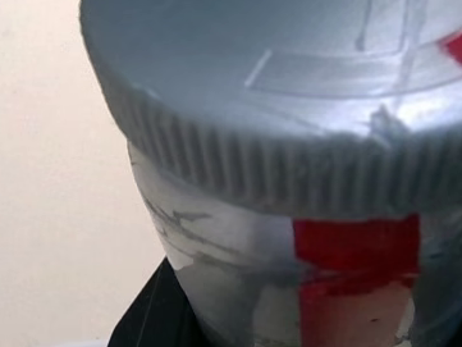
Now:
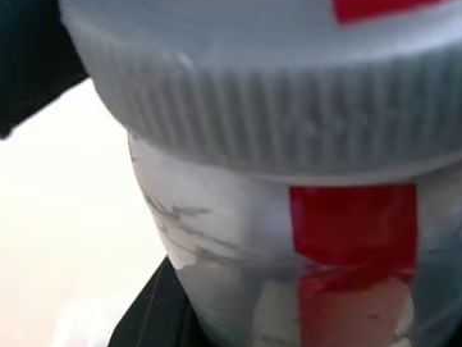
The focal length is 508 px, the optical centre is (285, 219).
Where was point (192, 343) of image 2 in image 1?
on the gripper
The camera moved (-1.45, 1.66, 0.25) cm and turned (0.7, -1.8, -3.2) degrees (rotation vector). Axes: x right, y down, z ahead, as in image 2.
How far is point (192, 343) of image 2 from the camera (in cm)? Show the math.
Match in image 1: it moves with the camera, so can't triangulate
Depth ~ 8.8 cm
